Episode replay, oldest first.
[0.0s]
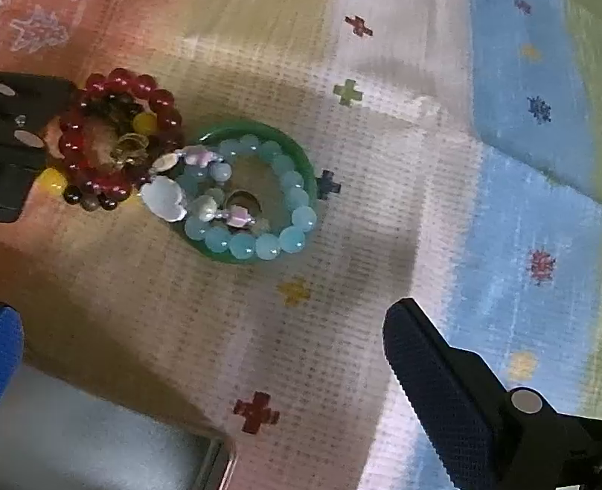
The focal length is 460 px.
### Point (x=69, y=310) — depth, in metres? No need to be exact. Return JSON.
{"value_m": 0.19}

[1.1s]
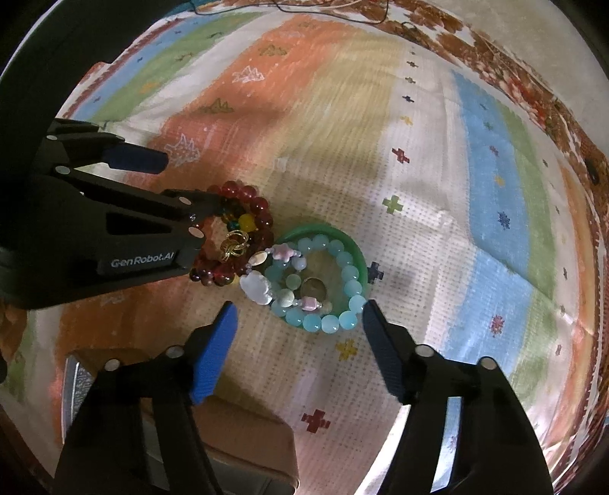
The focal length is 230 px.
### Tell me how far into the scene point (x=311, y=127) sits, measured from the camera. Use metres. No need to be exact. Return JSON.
{"value_m": 0.19}

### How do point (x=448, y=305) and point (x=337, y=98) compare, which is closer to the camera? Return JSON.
{"value": "point (x=448, y=305)"}

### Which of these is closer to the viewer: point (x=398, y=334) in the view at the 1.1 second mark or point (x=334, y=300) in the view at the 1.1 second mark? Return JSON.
{"value": "point (x=398, y=334) in the view at the 1.1 second mark"}

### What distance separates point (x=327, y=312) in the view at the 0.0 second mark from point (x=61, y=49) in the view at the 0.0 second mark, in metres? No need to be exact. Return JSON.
{"value_m": 0.21}

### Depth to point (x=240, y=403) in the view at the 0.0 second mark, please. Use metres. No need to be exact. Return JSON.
{"value_m": 0.19}

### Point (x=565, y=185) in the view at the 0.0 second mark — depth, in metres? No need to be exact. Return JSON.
{"value_m": 0.26}

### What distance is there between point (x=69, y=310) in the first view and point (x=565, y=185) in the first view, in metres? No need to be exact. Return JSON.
{"value_m": 0.30}

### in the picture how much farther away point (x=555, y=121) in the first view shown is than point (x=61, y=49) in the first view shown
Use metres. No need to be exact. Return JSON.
{"value_m": 0.06}

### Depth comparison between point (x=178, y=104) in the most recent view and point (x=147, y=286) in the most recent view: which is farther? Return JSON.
{"value": "point (x=178, y=104) in the most recent view"}

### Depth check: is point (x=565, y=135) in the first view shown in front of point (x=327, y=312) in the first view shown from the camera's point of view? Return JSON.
{"value": false}

